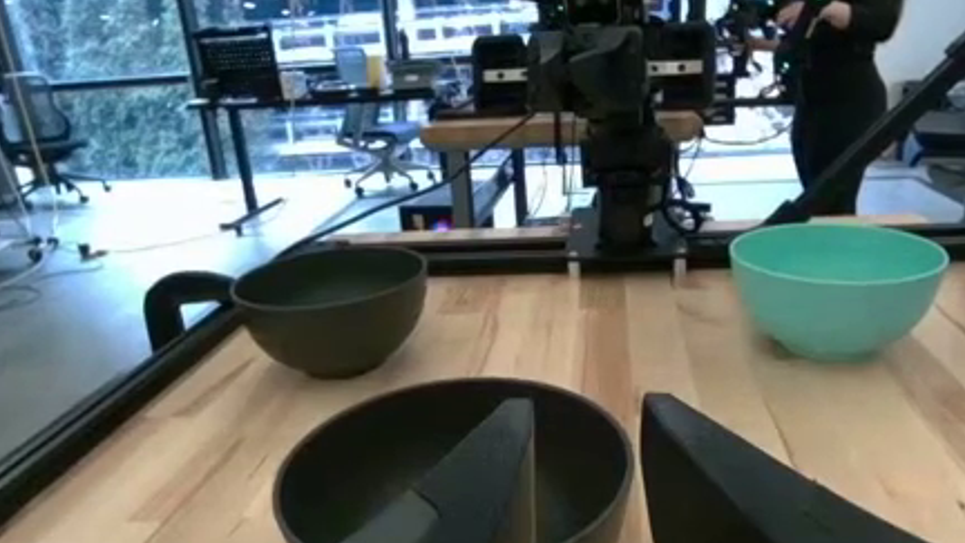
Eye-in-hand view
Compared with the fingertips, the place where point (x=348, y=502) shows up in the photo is lower.
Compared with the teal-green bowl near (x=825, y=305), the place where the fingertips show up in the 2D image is lower.
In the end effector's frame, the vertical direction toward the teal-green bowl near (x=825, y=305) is down.
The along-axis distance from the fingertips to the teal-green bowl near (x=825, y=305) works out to 36.5 centimetres.
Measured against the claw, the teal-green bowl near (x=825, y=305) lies right.
